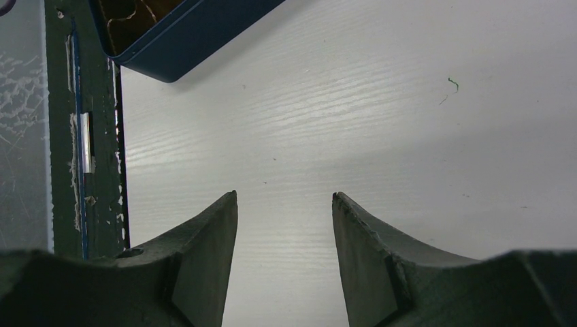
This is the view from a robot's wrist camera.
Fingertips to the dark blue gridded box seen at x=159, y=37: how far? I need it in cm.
About 16.7 cm
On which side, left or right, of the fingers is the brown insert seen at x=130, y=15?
Left
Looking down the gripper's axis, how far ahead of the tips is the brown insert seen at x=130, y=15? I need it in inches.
About 7.3 in
